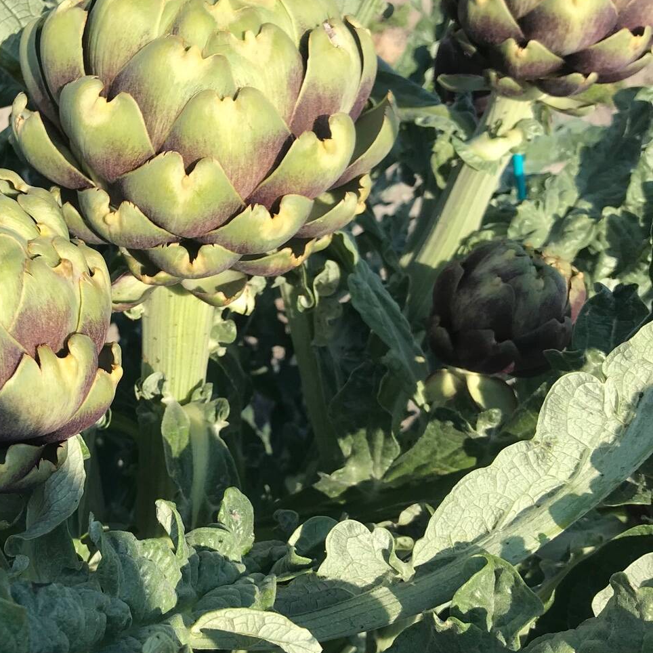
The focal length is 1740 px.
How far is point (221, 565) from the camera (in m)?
0.527
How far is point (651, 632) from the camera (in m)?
0.524
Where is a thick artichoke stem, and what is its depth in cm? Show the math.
Location: (180, 374)
Edge pixels: (151, 533), (182, 291)
Size in pixels = √((182 − 151)² + (533 − 291)²) = 244 px
True size ≈ 8.6 cm
Depth = focal length × true size / size in pixels = 1740 × 8.6 / 244 = 61.3 cm
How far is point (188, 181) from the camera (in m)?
0.503
